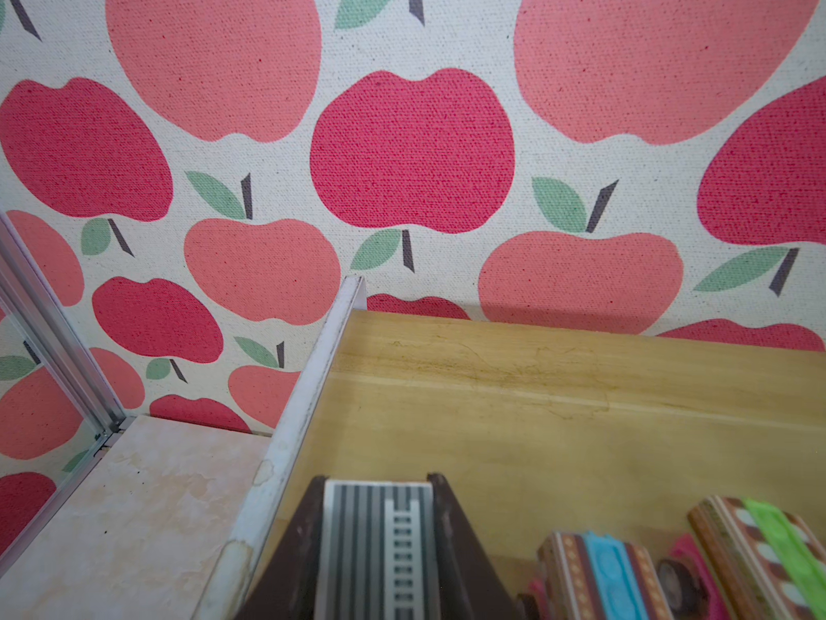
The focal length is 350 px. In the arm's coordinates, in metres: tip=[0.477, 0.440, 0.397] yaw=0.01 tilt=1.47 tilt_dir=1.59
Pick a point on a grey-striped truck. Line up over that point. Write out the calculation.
Grey-striped truck: pixel (377, 541)
Spot straight below the gripper: (379, 568)
Offset right in the picture ≈ 0.001 m
Offset up in the picture ≈ -0.016 m (measured in the arm's xy plane; from this camera angle, the point appears above the landing spot)
Picture right, in the arm's axes = (cos(yaw), sin(yaw)) = (cos(0.01), sin(0.01)) = (1.000, 0.010)
Picture up, in the arm's axes = (-sin(yaw), cos(yaw)) = (-0.010, 1.000)
Move = offset right * picture right + offset up * picture up = 0.001 * (1.000, 0.010) + (-0.016) * (-0.010, 1.000) = (0.001, -0.016) m
Target = tip + move = (0.477, 0.440) + (0.001, -0.016) = (0.478, 0.424) m
Length of the move = sqrt(0.001^2 + (-0.016)^2) = 0.016 m
Lined up to begin with (within 0.02 m)? 0.016 < 0.02, so yes
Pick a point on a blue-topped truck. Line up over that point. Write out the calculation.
Blue-topped truck: pixel (605, 563)
Spot straight below the gripper: (379, 568)
Offset right in the picture ≈ 0.059 m
Offset up in the picture ≈ -0.013 m
Picture right, in the arm's axes = (cos(yaw), sin(yaw)) = (cos(0.01), sin(0.01)) = (1.000, 0.010)
Picture up, in the arm's axes = (-sin(yaw), cos(yaw)) = (-0.010, 1.000)
Move = offset right * picture right + offset up * picture up = 0.059 * (1.000, 0.010) + (-0.013) * (-0.010, 1.000) = (0.059, -0.012) m
Target = tip + move = (0.477, 0.440) + (0.059, -0.012) = (0.536, 0.428) m
Length of the move = sqrt(0.059^2 + (-0.012)^2) = 0.060 m
Lined up to begin with (within 0.02 m)? 0.060 >= 0.02, so no
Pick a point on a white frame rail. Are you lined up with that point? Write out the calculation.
White frame rail: pixel (304, 408)
Spot straight below the gripper: (379, 568)
Offset right in the picture ≈ -0.029 m
Offset up in the picture ≈ 0.042 m
Picture right, in the arm's axes = (cos(yaw), sin(yaw)) = (cos(0.01), sin(0.01)) = (1.000, 0.010)
Picture up, in the arm's axes = (-sin(yaw), cos(yaw)) = (-0.010, 1.000)
Move = offset right * picture right + offset up * picture up = -0.029 * (1.000, 0.010) + 0.042 * (-0.010, 1.000) = (-0.029, 0.042) m
Target = tip + move = (0.477, 0.440) + (-0.029, 0.042) = (0.448, 0.482) m
Length of the move = sqrt((-0.029)^2 + 0.042^2) = 0.051 m
Lined up (within 0.02 m)? 0.051 >= 0.02, so no
